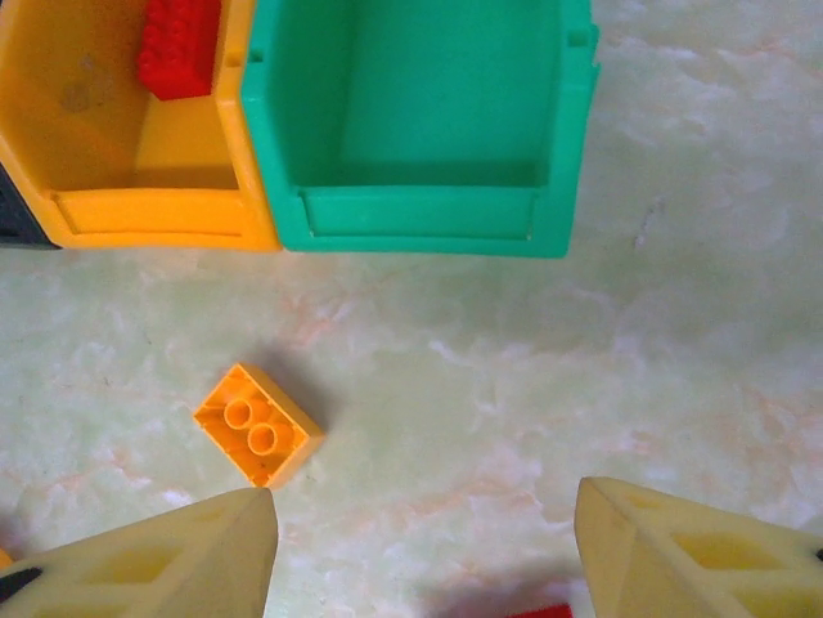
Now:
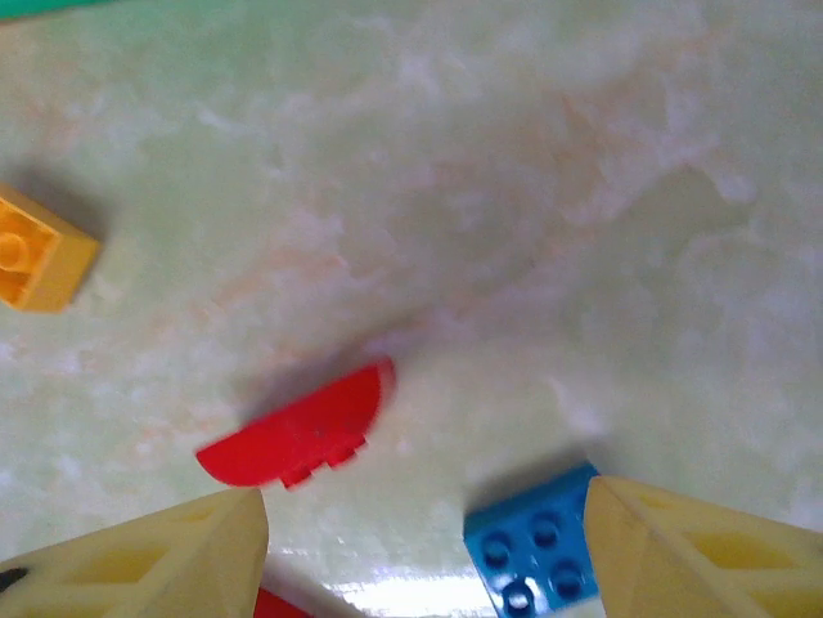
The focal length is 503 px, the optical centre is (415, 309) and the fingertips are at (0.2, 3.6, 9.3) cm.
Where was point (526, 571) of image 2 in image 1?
out of view
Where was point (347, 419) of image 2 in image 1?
out of view
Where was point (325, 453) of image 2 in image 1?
out of view
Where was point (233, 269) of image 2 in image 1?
[436, 484]
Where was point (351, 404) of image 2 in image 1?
out of view
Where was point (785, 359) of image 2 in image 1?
out of view
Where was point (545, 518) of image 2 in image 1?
out of view
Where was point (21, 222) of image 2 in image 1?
[277, 416]
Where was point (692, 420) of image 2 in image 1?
out of view
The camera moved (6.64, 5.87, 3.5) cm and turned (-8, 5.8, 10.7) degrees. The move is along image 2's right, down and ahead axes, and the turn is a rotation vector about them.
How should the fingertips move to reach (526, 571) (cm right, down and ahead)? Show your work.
In image 1: out of view, so can't triangulate
Depth by eye ≈ 15.3 cm
Right of the camera = (x - centre x) * depth / focal length = (526 - 415) * 15.3 / 503 = 3.4 cm
Down from the camera = (y - centre y) * depth / focal length = (571 - 309) * 15.3 / 503 = 8.0 cm
From the fingertips = (right, down, depth) - fingertips = (3.4, 8.0, 15.3) - (0.2, 3.6, 9.3) = (3.2, 4.4, 6.0) cm
Between the fingers? no
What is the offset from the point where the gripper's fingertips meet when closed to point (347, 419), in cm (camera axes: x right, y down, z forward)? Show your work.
In image 1: out of view, so can't triangulate
Depth by eye ≈ 14.9 cm
Right of the camera = (x - centre x) * depth / focal length = (347 - 415) * 14.9 / 503 = -2.0 cm
Down from the camera = (y - centre y) * depth / focal length = (419 - 309) * 14.9 / 503 = 3.3 cm
From the fingertips = (right, down, depth) - fingertips = (-2.0, 3.3, 14.9) - (0.2, 3.6, 9.3) = (-2.2, -0.3, 5.6) cm
Between the fingers? no
